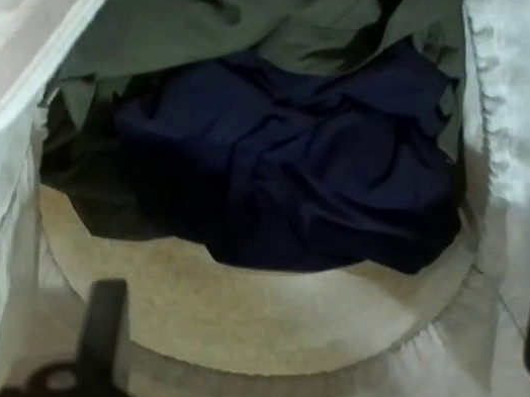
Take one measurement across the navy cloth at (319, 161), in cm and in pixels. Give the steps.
Real size ≈ 23.2 cm
Edges: (123, 174), (443, 154)
Size in the image = √((443 - 123)² + (174 - 154)²) = 321 px
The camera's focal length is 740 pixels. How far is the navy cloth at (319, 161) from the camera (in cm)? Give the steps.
Depth = focal length × real size / size in the image = 740 × 23.2 / 321 = 53.5 cm
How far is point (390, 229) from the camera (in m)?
0.552
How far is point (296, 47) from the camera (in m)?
0.434
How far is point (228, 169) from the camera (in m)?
0.559
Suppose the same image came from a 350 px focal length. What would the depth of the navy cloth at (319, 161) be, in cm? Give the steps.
Depth = focal length × real size / size in the image = 350 × 23.2 / 321 = 25.3 cm
